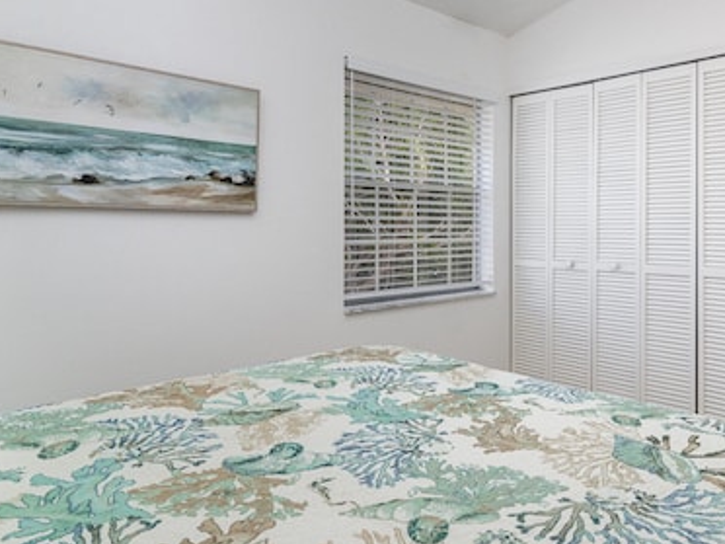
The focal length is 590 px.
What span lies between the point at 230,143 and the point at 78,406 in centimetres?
137

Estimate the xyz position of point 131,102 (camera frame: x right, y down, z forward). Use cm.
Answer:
(-88, -67, 239)

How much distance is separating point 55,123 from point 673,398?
10.4 feet

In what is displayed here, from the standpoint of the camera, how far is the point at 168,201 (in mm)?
2505

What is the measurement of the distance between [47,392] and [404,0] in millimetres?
2548

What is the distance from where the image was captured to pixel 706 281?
2.90m

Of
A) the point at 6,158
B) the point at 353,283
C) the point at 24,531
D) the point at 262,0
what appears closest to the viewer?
the point at 24,531

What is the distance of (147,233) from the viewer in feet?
8.19

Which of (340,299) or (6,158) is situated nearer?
(6,158)

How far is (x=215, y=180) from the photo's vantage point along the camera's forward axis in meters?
2.62

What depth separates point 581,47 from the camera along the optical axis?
3.34 metres

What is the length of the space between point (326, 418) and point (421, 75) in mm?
2421

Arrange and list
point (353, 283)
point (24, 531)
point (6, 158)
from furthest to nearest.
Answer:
point (353, 283) → point (6, 158) → point (24, 531)

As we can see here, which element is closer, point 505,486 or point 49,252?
point 505,486

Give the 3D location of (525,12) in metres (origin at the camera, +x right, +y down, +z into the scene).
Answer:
(1.02, -1.62, 3.48)

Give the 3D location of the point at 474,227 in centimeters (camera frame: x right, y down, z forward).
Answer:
(75, -30, 381)

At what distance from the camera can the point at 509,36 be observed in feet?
12.3

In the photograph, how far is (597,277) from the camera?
3402mm

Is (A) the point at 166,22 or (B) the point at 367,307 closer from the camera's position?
(A) the point at 166,22

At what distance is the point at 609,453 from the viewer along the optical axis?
1.17 m

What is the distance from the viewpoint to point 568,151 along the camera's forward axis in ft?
11.5

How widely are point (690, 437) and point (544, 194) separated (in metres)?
2.61

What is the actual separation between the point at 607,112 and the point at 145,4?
96.8 inches
